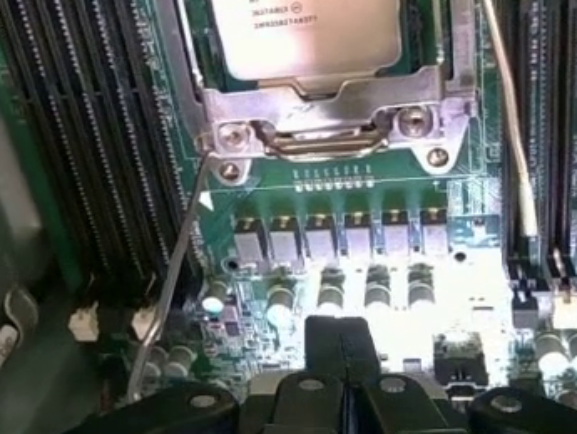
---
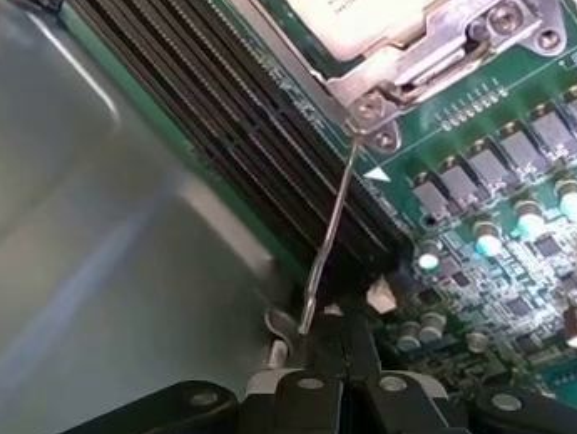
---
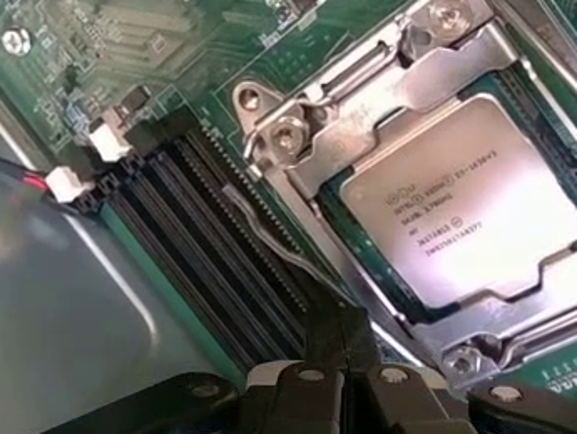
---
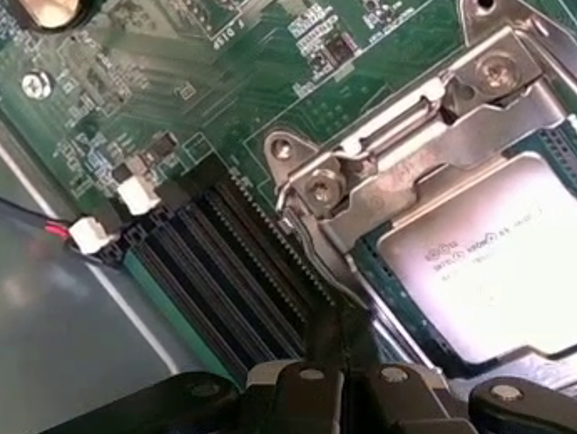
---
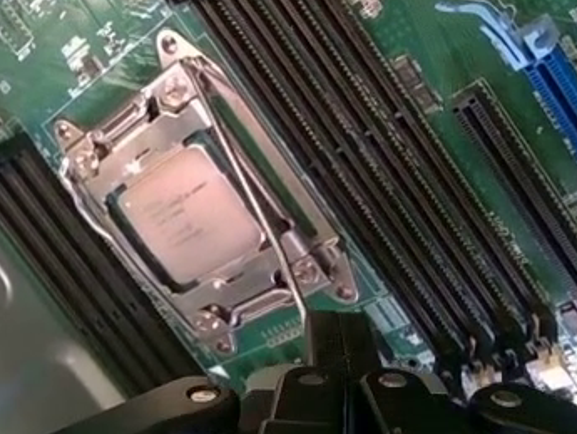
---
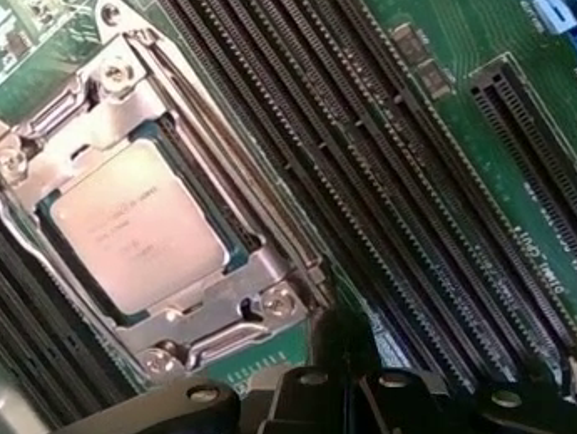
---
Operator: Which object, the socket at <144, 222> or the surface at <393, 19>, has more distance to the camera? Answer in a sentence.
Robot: I'd go with the socket at <144, 222>.
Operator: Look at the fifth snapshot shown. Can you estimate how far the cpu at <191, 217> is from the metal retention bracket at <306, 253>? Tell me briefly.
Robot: Roughly 1.5 inches in a straight line.
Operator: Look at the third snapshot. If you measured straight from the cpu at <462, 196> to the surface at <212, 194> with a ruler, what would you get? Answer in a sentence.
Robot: They're about 2.5 inches apart.
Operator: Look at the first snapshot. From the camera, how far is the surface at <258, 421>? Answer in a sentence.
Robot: I'd say 4.3 inches.
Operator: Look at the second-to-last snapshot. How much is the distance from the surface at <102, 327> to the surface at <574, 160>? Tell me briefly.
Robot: Looks like 7.1 inches.
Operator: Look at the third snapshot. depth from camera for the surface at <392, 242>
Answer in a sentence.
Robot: The surface at <392, 242> sits about 6.1 inches away.
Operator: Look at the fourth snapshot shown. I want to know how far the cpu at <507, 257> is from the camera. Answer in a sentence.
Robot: It's 5.6 inches away.
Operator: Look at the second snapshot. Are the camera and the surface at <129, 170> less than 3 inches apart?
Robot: Nope.
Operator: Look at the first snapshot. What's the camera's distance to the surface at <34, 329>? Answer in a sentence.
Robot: It's roughly 8.0 inches from the lens.
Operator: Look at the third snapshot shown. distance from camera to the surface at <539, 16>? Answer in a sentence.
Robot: It's roughly 5.1 inches from the lens.
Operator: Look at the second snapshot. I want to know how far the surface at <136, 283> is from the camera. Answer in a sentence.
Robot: The surface at <136, 283> sits about 7.8 inches away.
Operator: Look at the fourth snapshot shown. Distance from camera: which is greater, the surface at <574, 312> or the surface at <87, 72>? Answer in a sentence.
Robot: The surface at <87, 72>, it's more distant.
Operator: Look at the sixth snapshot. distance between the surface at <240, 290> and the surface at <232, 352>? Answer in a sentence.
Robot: It comes to 0.9 inches.
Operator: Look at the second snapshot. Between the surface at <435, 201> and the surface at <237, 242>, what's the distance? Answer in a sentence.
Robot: It comes to 2.9 inches.
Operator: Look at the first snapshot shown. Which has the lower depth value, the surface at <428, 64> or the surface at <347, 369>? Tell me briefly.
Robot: Should be the surface at <347, 369>.
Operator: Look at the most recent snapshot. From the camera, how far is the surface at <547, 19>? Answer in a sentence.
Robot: It's 4.4 inches away.
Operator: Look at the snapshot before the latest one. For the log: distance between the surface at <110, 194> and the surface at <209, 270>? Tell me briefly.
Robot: Looks like 1.7 inches.
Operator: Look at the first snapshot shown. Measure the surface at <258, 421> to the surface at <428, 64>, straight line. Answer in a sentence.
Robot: That's roughly 3.6 inches.
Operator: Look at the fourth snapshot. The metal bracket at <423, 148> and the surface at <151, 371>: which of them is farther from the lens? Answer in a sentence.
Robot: My answer is the surface at <151, 371>.
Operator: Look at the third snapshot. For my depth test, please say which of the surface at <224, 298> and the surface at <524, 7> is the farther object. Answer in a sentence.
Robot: The surface at <224, 298> is the farther one.
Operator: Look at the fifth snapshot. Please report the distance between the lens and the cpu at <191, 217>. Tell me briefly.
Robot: Maybe 8.4 inches.
